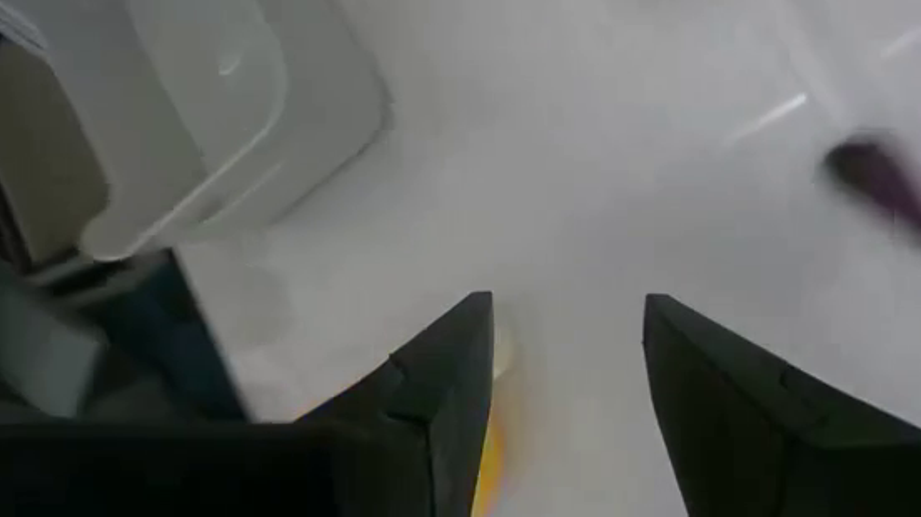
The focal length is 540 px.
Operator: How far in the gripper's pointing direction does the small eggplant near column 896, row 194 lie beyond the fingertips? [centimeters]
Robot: 9.9 cm ahead.
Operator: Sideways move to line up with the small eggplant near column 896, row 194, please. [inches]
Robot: Around 5.2 in right.
